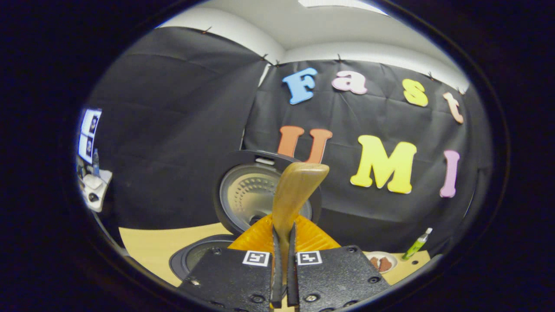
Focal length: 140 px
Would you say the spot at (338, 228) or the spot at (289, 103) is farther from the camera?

the spot at (289, 103)

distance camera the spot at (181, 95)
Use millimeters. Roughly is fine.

approx. 593 mm

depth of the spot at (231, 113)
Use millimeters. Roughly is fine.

approx. 852 mm

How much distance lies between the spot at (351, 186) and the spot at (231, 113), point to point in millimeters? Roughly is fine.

approx. 884 mm

